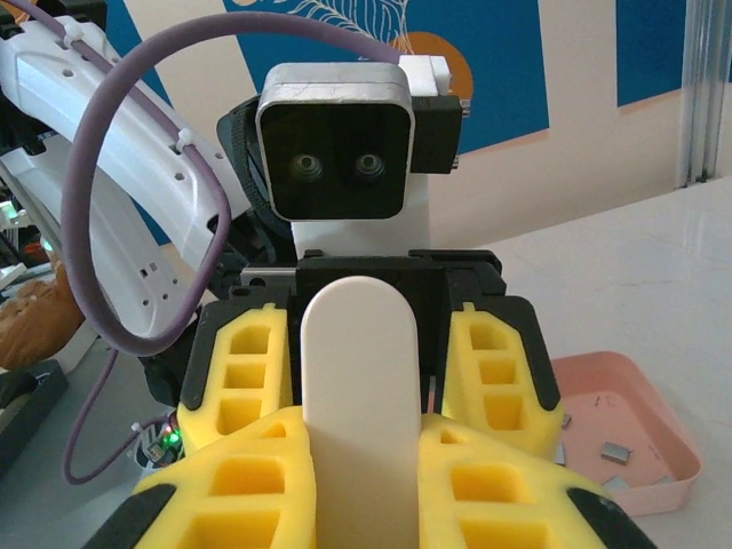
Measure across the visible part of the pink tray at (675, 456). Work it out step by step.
Real size ~ 12.9 cm
Opposite edges: (621, 354), (638, 514)
Apparent size = sqrt((638 - 621)**2 + (514 - 354)**2) = 161 px
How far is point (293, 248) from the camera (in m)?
0.261
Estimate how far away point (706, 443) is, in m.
0.347
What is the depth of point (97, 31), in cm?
29.7
